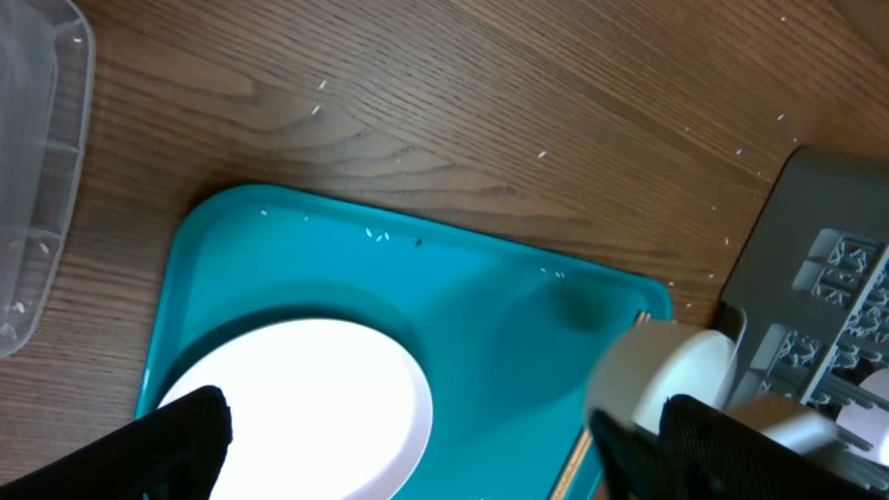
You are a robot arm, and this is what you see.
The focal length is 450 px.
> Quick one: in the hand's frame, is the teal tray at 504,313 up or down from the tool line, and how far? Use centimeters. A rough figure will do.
13 cm down
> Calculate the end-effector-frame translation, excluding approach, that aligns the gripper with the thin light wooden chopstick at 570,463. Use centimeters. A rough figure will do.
12 cm to the right, 32 cm down
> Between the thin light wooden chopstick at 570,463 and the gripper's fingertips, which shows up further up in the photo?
The gripper's fingertips
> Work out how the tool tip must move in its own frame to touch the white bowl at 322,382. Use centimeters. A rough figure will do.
8 cm to the left, 14 cm down, 16 cm forward
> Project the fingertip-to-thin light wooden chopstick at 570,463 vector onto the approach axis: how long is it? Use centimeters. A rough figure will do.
24 cm
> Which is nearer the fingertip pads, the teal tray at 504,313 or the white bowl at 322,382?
The white bowl
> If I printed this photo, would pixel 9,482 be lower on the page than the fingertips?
Yes
